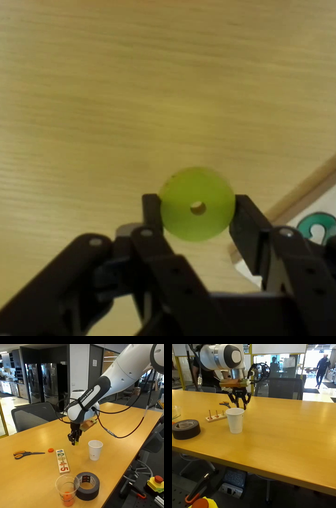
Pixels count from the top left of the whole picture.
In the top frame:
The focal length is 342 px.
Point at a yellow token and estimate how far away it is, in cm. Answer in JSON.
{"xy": [181, 223], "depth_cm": 16.1}
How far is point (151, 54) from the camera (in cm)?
20.1
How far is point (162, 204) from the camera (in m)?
0.161
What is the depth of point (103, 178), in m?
0.236
